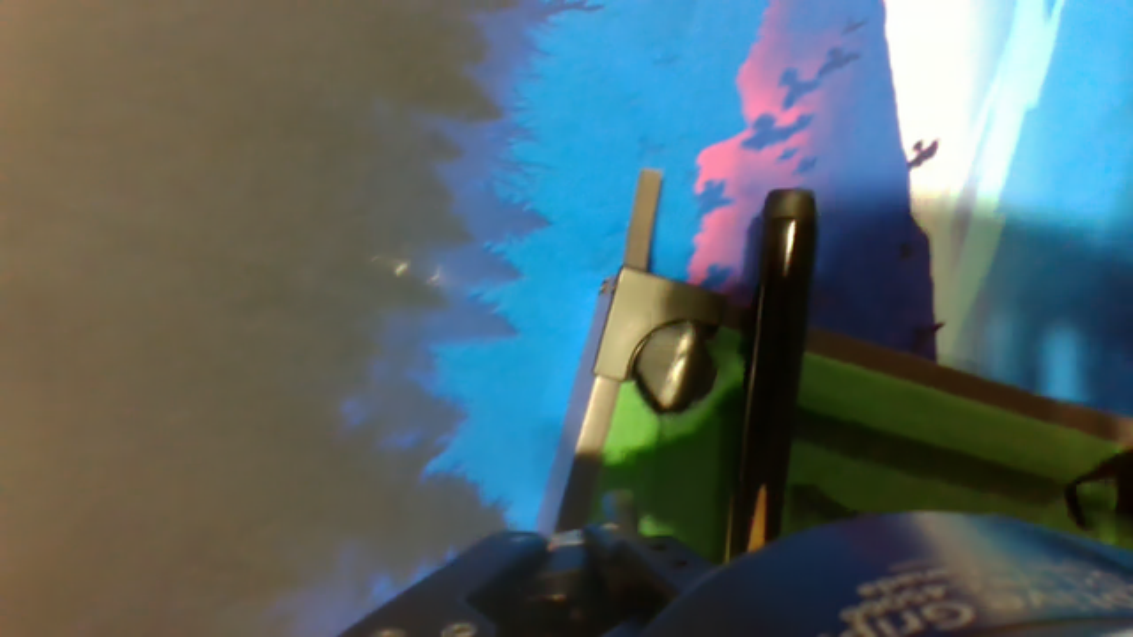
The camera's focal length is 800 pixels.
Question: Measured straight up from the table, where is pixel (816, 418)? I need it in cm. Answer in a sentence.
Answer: Its height is 5.8 centimetres.

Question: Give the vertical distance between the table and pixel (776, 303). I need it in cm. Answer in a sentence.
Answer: It's 8.9 centimetres up.

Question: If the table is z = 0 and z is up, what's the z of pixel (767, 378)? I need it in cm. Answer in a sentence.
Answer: Its height is 8.6 centimetres.

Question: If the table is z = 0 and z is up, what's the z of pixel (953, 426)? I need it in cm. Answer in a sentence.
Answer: Its height is 7.3 centimetres.

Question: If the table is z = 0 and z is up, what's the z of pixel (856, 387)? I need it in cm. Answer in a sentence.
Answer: It's 7.4 centimetres up.

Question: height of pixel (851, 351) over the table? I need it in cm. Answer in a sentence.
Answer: It's 7.2 centimetres up.

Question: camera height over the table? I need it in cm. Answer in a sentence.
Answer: It's 34.6 centimetres up.

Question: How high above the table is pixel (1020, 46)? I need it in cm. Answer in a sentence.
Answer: It's 0.0 centimetres up.

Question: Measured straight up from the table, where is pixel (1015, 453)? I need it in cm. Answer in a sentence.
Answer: Its height is 7.2 centimetres.

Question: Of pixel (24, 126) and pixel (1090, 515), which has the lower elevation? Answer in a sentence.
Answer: It's pixel (24, 126).

